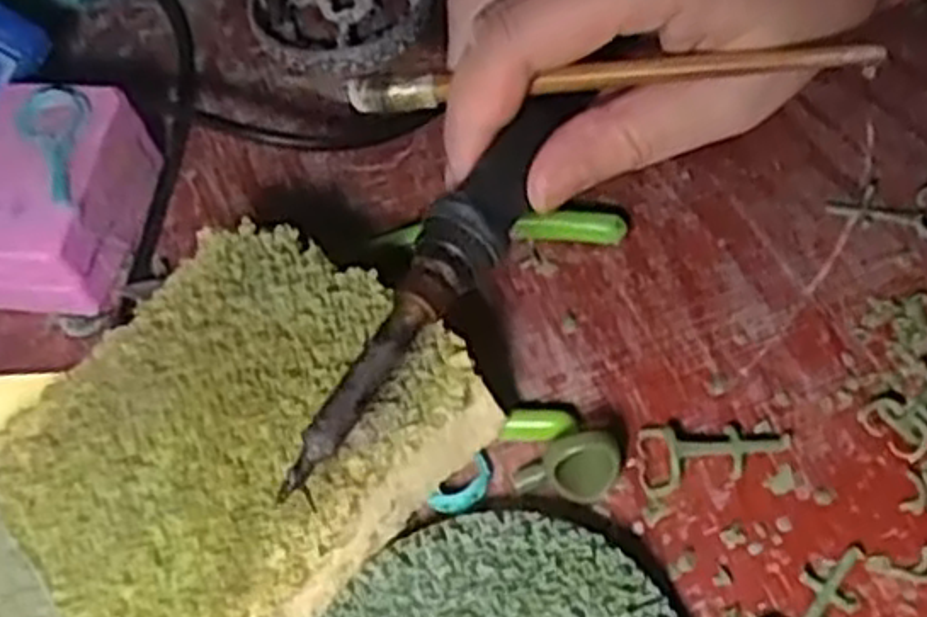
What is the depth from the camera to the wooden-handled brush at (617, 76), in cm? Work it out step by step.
Edge pixels: (347, 97), (887, 59)
Actual size parallel to the image plane ≈ 14.4 cm
Size in pixels = √((887 - 347)² + (97 - 59)²) = 541 px
Focal length ≈ 1060 px
Depth = focal length × actual size / size in pixels = 1060 × 14.4 / 541 = 28.2 cm
